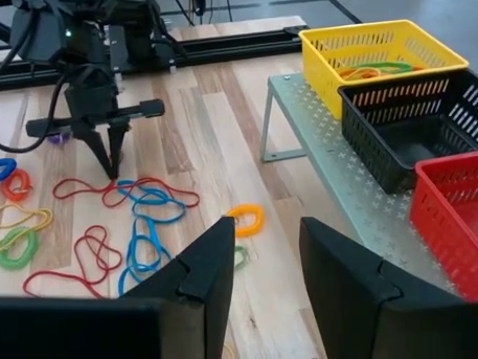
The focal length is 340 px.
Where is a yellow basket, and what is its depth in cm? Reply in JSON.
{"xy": [345, 46], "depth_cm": 42.0}
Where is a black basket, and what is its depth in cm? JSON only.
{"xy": [417, 118], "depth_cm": 37.7}
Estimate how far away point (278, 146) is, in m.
0.548
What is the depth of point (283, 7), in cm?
308.3
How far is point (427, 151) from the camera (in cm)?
35.6
